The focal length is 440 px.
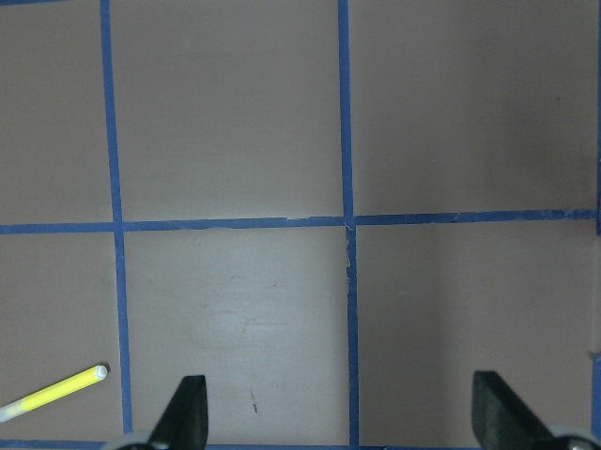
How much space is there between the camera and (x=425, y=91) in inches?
16.59

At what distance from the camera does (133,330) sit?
0.457 meters

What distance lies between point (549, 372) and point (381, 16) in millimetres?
387

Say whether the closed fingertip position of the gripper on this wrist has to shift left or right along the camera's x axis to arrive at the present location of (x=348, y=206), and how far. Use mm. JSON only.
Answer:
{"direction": "right", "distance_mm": 33}

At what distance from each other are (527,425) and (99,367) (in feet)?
1.472

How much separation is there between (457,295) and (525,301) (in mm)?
65

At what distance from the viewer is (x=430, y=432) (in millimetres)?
443

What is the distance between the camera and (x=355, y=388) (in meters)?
0.445

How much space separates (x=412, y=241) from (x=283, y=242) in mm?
129

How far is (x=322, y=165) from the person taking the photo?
433 mm

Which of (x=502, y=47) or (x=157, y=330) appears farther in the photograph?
(x=157, y=330)

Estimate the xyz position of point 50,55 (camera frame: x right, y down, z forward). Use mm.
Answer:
(-259, -176, 445)

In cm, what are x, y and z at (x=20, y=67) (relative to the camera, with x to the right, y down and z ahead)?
(-29.2, -16.5, 44.8)

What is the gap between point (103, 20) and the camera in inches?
17.26

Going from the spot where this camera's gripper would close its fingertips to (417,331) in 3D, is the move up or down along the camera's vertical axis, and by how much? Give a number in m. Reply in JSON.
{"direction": "down", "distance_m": 0.048}

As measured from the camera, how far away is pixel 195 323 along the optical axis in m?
0.452

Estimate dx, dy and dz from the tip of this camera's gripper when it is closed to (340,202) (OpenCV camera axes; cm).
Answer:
(2.5, -8.2, 27.4)

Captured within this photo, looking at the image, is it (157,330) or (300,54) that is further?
(157,330)

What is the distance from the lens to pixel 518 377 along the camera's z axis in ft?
1.420

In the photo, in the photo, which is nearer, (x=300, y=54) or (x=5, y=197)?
(x=300, y=54)

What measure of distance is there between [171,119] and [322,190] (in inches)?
6.65

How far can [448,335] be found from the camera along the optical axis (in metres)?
0.435

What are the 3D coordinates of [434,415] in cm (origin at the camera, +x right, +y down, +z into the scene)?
(13.3, 19.2, 44.1)

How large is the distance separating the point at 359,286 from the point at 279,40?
0.840 feet

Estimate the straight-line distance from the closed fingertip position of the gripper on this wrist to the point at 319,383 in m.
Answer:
0.305
